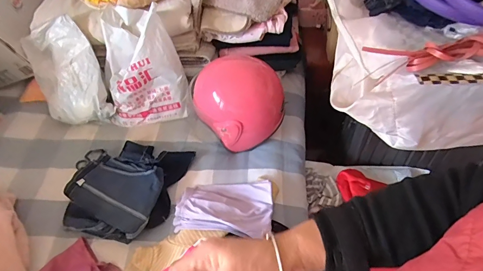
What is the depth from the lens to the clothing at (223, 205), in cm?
85.6
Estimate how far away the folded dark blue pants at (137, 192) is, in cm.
92.2
